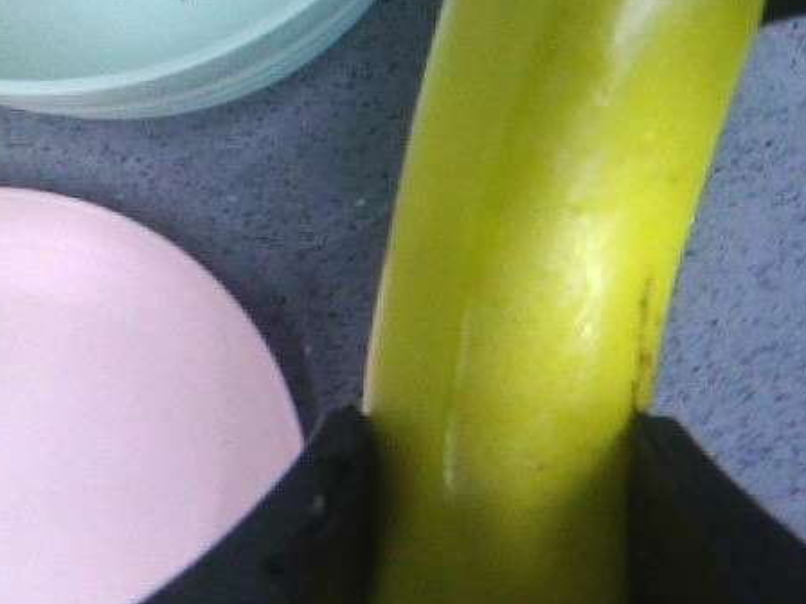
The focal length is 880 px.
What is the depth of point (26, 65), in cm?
25.6
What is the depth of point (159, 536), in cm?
27.2
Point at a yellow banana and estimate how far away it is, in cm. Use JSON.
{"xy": [605, 0], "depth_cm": 10.6}
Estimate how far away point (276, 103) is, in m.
0.303
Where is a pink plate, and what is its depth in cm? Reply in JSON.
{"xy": [110, 419], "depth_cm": 27.8}
